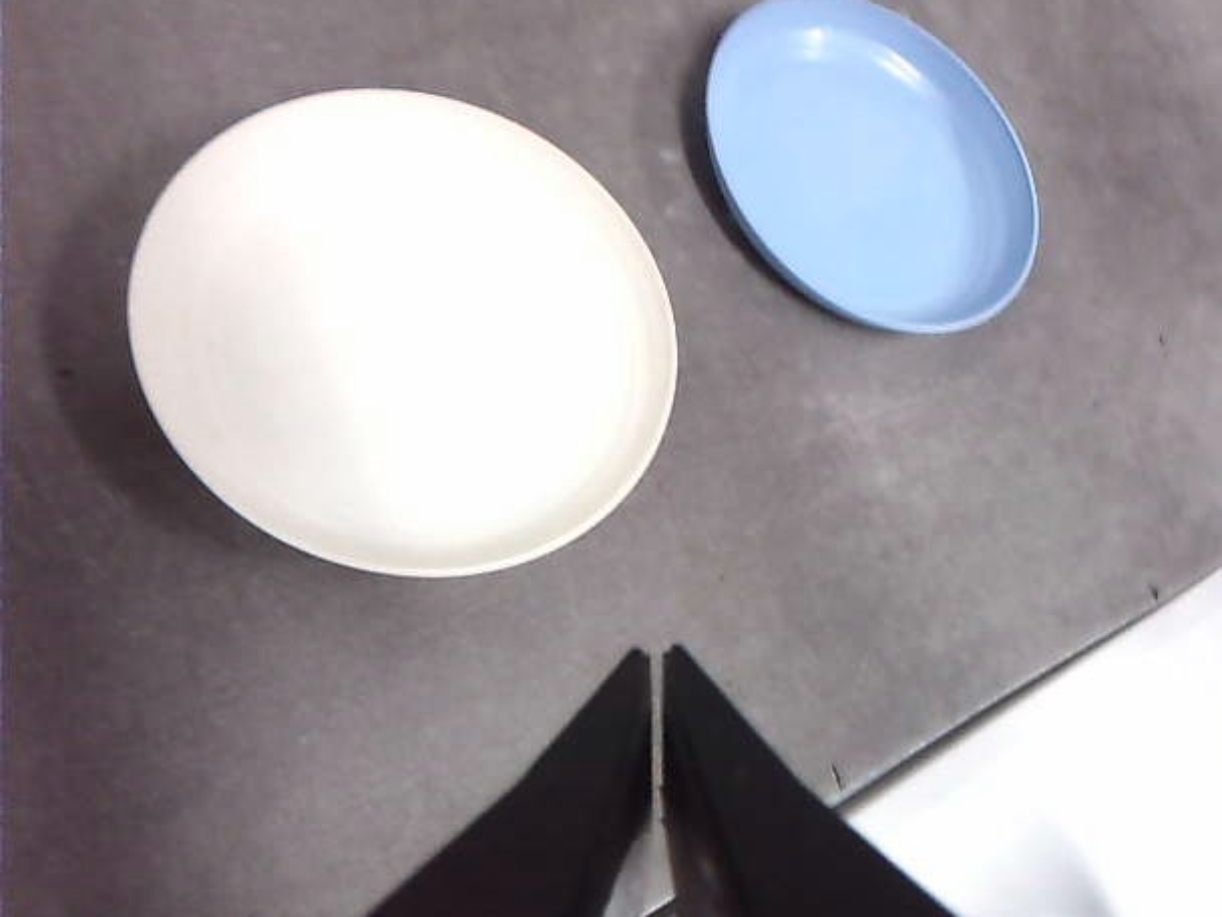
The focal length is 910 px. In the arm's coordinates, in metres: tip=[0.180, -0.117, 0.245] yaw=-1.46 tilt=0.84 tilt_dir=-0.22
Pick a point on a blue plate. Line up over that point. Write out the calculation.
Blue plate: at (871, 159)
Spot straight below the gripper: (439, 796)
Gap right in the picture: about 0.200 m
Gap up in the picture: about 0.329 m
Picture right, in the arm's axes = (cos(yaw), sin(yaw)) = (cos(-1.46), sin(-1.46)) = (0.111, -0.994)
Picture up, in the arm's axes = (-sin(yaw), cos(yaw)) = (0.994, 0.111)
Move = gap right * picture right + gap up * picture up = 0.200 * (0.111, -0.994) + 0.329 * (0.994, 0.111) = (0.349, -0.162) m
Goal = tip + move = (0.180, -0.117) + (0.349, -0.162) = (0.529, -0.279) m
Length of the move = sqrt(0.349^2 + (-0.162)^2) = 0.385 m
Lined up before moving (within 0.02 m)? 0.385 >= 0.02, so no
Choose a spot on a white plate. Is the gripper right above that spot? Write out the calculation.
White plate: at (398, 332)
Spot straight below the gripper: (439, 796)
Gap right in the picture: about -0.034 m
Gap up in the picture: about 0.174 m
Picture right, in the arm's axes = (cos(yaw), sin(yaw)) = (cos(-1.46), sin(-1.46)) = (0.111, -0.994)
Picture up, in the arm's axes = (-sin(yaw), cos(yaw)) = (0.994, 0.111)
Move = gap right * picture right + gap up * picture up = -0.034 * (0.111, -0.994) + 0.174 * (0.994, 0.111) = (0.169, 0.053) m
Goal = tip + move = (0.180, -0.117) + (0.169, 0.053) = (0.349, -0.064) m
Length of the move = sqrt(0.169^2 + 0.053^2) = 0.177 m
Lined up (within 0.02 m)? 0.177 >= 0.02, so no
